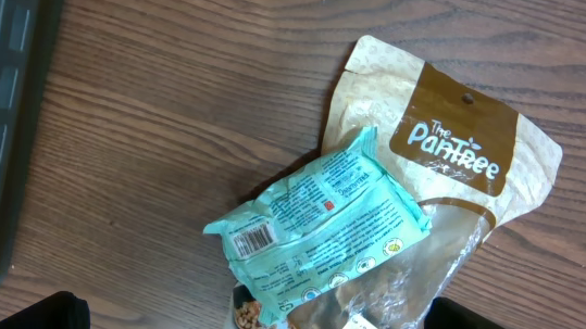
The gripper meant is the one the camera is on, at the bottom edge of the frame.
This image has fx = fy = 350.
The lateral move that lines the hand up with the teal packet at 334,219 is 0.050 metres to the right.
Along the gripper's pointing direction, the teal packet at 334,219 lies ahead of the fingertips by 0.114 metres.
